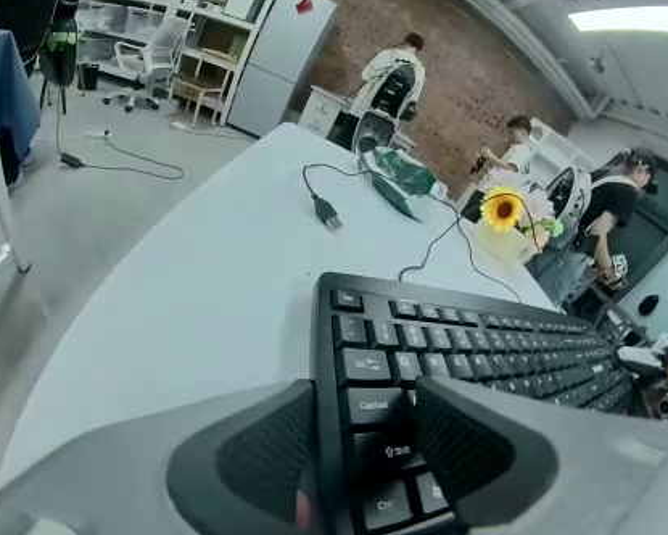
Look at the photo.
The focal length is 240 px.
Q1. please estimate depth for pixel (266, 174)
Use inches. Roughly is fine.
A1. 10 in

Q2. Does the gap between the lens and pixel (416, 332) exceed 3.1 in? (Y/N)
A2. Y

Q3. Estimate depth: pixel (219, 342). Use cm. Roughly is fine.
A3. 12 cm

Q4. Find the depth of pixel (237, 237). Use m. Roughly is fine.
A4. 0.18 m

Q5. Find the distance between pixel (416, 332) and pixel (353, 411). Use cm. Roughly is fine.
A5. 6 cm

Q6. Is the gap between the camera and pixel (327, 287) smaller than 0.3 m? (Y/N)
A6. Y

